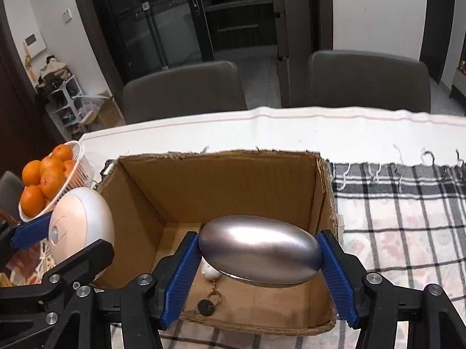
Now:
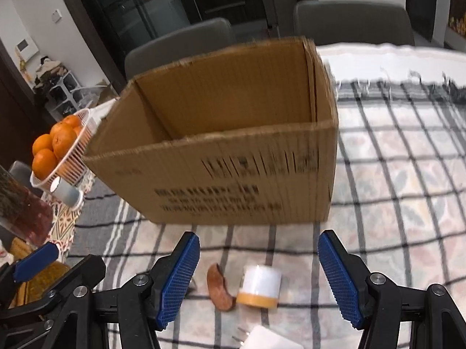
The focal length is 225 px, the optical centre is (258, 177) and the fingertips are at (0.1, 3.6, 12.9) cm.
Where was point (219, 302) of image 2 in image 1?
out of view
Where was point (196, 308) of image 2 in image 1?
out of view
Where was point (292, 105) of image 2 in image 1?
[292, 213]
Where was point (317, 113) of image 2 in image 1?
[318, 227]
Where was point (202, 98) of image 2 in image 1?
[196, 193]
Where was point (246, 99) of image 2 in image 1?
[245, 200]
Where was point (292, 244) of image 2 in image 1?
out of view
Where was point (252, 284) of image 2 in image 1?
out of view
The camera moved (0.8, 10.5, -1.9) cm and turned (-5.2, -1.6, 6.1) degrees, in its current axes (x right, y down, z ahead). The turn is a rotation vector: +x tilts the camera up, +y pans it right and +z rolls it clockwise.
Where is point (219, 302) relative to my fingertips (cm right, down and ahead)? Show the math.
In image 1: out of view, so can't triangulate
Depth by eye ≈ 20.9 cm
Right of the camera ≈ -4.1 cm
Down from the camera ≈ 13.3 cm
From the fingertips = (right, down, depth) - fingertips = (-4.1, 13.3, 20.9) - (0.1, 3.6, 12.9) = (-4.2, 9.7, 8.0) cm
Would closing now pinch that exact spot? no
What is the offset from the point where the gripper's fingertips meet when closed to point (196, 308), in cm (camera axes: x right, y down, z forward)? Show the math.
In image 1: out of view, so can't triangulate
Depth by eye ≈ 21.7 cm
Right of the camera ≈ -7.0 cm
Down from the camera ≈ 15.0 cm
From the fingertips = (right, down, depth) - fingertips = (-7.0, 15.0, 21.7) - (0.1, 3.6, 12.9) = (-7.1, 11.4, 8.8) cm
Would closing now pinch that exact spot? no
